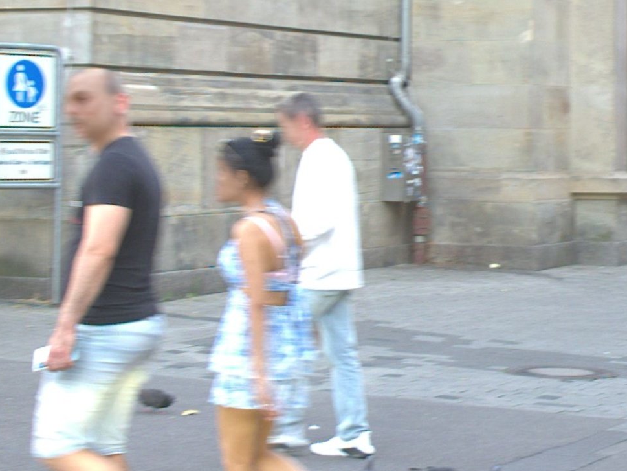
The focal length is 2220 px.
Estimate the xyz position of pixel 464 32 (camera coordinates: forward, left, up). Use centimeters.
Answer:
(2362, -162, 216)

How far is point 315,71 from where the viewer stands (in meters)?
21.7

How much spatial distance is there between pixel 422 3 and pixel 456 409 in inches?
447

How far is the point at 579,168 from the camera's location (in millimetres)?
24082

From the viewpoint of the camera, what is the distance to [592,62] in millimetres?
24322

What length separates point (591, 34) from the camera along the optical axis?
24.3m

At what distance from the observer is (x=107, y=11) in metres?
18.3

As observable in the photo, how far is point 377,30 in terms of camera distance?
23.0 meters

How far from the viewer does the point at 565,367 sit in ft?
51.1

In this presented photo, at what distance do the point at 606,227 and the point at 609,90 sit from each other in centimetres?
149

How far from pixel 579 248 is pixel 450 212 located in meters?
1.50

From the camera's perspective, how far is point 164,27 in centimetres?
1899

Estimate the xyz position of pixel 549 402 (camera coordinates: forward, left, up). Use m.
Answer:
(13.80, -1.47, -1.03)

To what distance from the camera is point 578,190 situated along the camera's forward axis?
23937 mm

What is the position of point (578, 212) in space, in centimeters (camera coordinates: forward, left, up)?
(2382, -286, 24)
